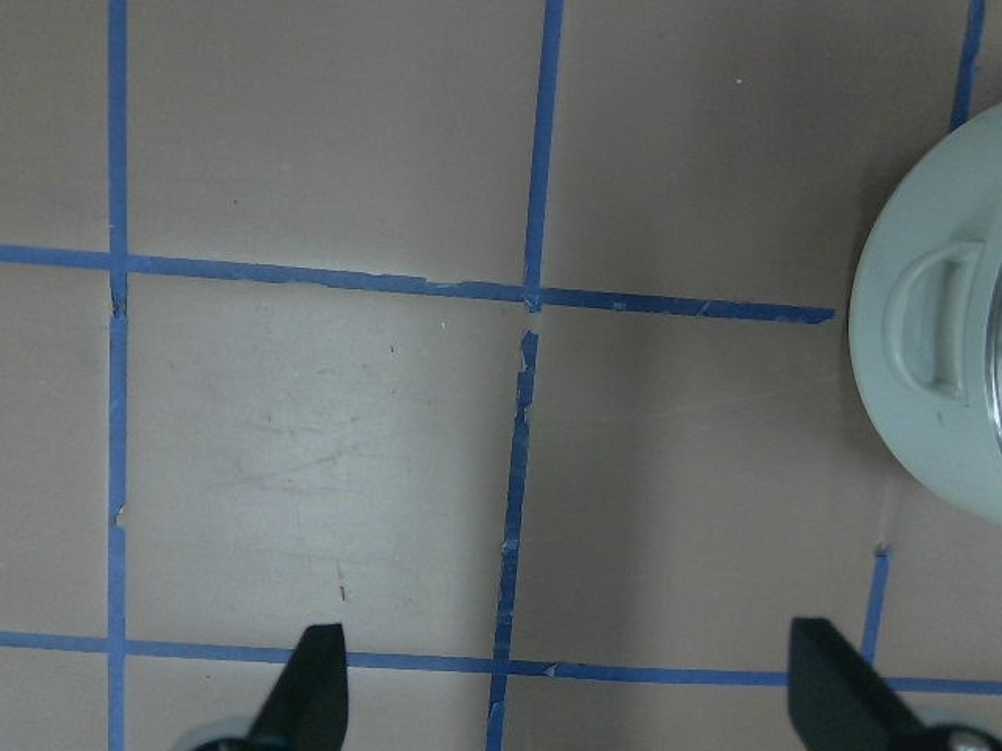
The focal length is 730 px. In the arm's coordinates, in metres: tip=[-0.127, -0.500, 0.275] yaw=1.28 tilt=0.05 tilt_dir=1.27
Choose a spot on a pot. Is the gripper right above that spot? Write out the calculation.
Pot: at (924, 360)
Going straight down, the gripper lands at: (504, 421)
Gap right in the image ~ 0.191 m
Gap up in the image ~ 0.041 m
Image right, in the arm's axes = (cos(yaw), sin(yaw)) = (cos(1.28), sin(1.28)) = (0.287, 0.958)
Image up, in the arm's axes = (-sin(yaw), cos(yaw)) = (-0.958, 0.287)
Move = gap right * image right + gap up * image up = 0.191 * (0.287, 0.958) + 0.041 * (-0.958, 0.287) = (0.016, 0.195) m
Goal = tip + move = (-0.127, -0.500) + (0.016, 0.195) = (-0.111, -0.305) m
Distance to move = sqrt(0.016**2 + 0.195**2) = 0.196 m
Lined up (within 0.02 m)? 0.196 >= 0.02, so no
